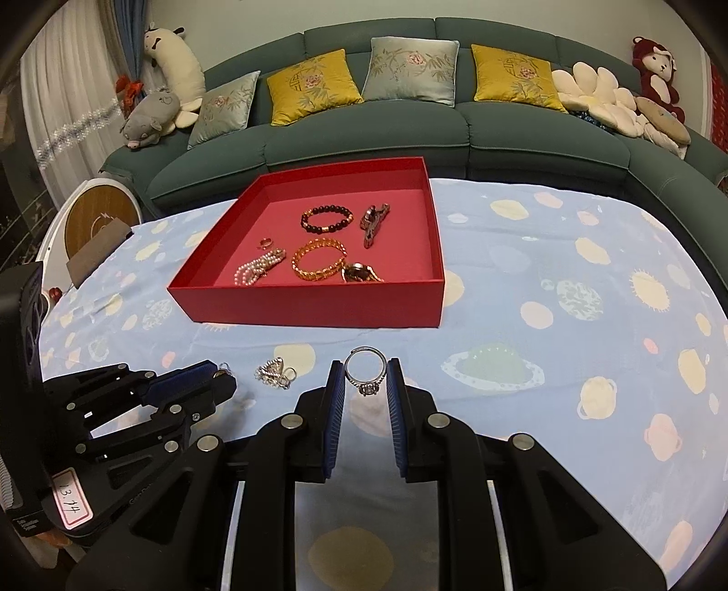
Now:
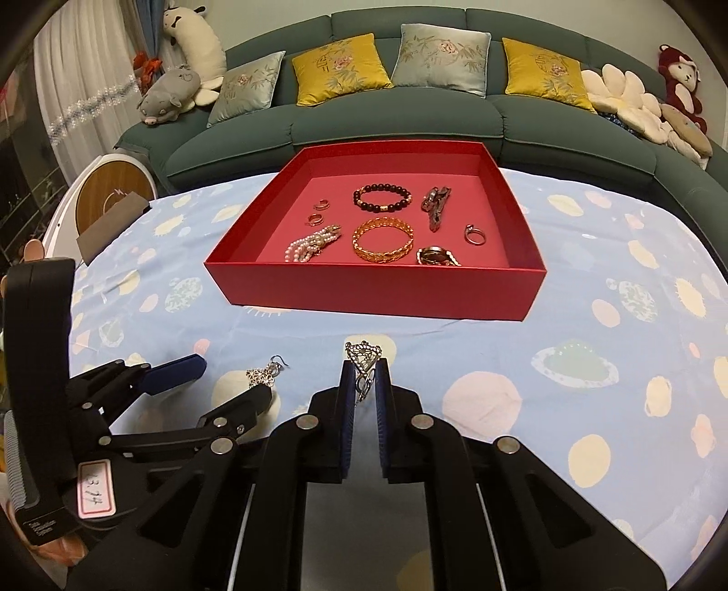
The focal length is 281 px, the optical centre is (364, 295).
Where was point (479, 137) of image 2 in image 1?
[444, 146]
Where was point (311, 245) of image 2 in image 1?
[257, 268]
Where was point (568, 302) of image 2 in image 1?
[492, 306]
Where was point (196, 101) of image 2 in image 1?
[176, 123]
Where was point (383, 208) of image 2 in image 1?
[325, 229]
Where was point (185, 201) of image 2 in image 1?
[162, 227]
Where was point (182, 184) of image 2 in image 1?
[166, 206]
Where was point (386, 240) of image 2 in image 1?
[320, 259]
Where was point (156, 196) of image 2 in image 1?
[140, 219]
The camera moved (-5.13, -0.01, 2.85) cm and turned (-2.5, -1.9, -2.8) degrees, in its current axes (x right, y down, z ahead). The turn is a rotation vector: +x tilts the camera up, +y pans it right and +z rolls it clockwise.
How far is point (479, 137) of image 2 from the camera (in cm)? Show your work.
Match in image 1: (444, 146)
Lens distortion: too large to triangulate
Depth ≈ 70.5 cm
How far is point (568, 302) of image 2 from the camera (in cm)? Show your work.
Match in image 1: (492, 306)
Lens distortion: too large to triangulate
Depth ≈ 18.0 cm
